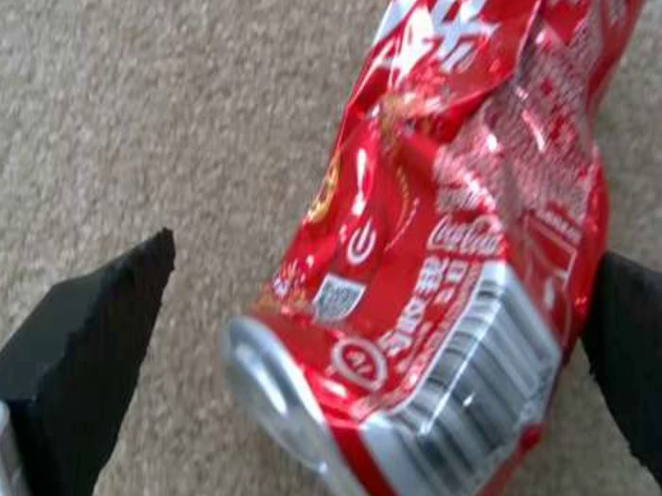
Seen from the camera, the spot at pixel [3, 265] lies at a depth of 5.5 in.
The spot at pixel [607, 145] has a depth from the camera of 5.7 in.
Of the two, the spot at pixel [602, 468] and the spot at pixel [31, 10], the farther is the spot at pixel [31, 10].
